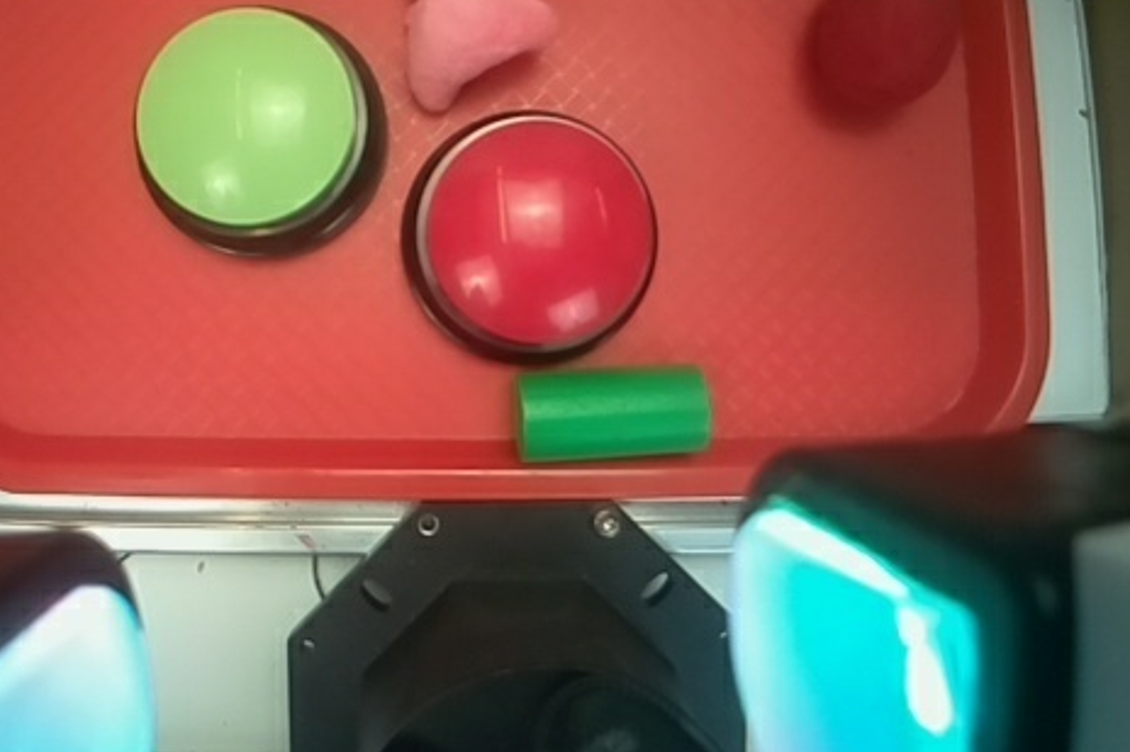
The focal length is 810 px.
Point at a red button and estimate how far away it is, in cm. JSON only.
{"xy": [532, 227], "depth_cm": 24.9}
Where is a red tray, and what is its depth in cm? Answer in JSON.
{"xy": [28, 327], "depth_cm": 27.8}
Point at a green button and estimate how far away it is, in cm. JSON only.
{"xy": [249, 120], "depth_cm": 24.9}
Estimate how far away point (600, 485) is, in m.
0.27
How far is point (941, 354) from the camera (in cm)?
28.4
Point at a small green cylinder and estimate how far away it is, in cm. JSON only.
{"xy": [617, 412], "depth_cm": 25.9}
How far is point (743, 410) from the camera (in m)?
0.28
